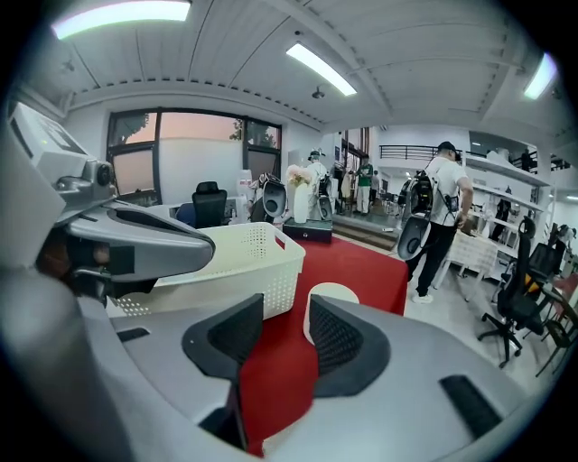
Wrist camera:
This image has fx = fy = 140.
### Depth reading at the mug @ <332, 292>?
about 0.21 m

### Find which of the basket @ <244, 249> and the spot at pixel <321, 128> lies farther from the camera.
the spot at pixel <321, 128>

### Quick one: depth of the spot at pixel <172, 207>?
about 1.96 m

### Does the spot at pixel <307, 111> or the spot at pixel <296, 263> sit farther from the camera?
the spot at pixel <307, 111>

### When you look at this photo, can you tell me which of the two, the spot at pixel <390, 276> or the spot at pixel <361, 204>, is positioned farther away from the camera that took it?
the spot at pixel <361, 204>

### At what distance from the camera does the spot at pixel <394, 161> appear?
about 4.35 m

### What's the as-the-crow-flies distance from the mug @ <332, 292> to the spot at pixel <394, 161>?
about 6.52 m

